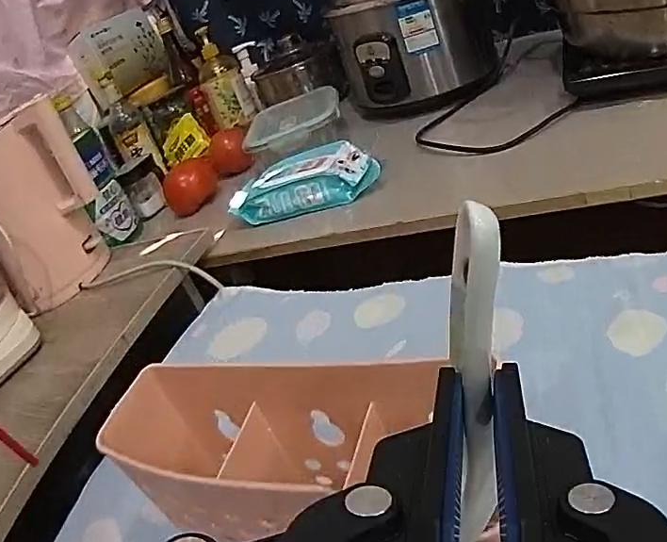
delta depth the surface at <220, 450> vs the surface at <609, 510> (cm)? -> 24.7 cm.
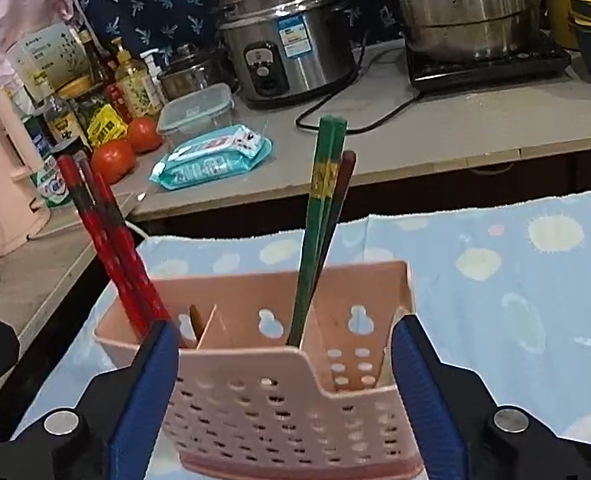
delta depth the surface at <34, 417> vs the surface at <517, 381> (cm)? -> 9.3 cm.
